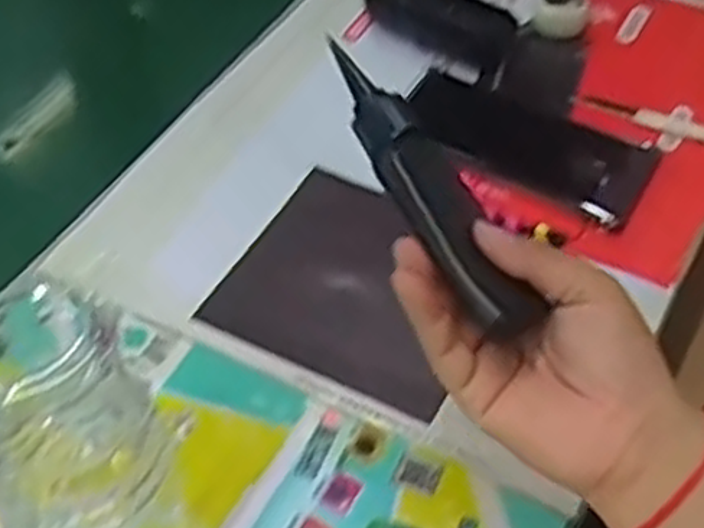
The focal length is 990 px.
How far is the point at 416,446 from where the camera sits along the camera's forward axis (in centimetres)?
49.5

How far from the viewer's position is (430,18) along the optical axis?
71.5 cm

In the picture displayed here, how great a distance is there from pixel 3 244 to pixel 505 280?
0.737 meters

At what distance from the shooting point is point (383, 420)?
0.504 meters

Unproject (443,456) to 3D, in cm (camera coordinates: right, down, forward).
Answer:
(4.6, 9.6, 48.8)

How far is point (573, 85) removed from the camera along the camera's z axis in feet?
2.347

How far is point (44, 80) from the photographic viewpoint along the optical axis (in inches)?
38.47

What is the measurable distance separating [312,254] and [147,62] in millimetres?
446

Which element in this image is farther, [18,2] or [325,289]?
[18,2]

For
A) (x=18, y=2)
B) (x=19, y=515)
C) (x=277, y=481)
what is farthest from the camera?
(x=18, y=2)

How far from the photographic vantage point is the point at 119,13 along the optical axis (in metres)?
0.961

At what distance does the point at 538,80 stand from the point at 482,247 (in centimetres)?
35.3

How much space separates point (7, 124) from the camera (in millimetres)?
978

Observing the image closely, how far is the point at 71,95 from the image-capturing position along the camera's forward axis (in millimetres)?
991

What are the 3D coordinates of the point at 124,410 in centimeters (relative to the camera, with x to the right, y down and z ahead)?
(-8.4, 5.4, 36.4)

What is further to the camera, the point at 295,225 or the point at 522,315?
the point at 295,225

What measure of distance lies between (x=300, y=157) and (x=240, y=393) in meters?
0.170

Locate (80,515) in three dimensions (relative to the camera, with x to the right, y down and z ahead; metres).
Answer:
(-0.099, 0.092, 0.360)

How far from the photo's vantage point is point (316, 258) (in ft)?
2.049

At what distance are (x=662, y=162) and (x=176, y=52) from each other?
0.529 metres

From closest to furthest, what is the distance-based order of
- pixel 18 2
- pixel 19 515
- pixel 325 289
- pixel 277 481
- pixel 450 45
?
pixel 19 515
pixel 277 481
pixel 325 289
pixel 450 45
pixel 18 2

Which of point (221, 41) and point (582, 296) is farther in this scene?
point (221, 41)

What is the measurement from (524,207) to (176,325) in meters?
0.220
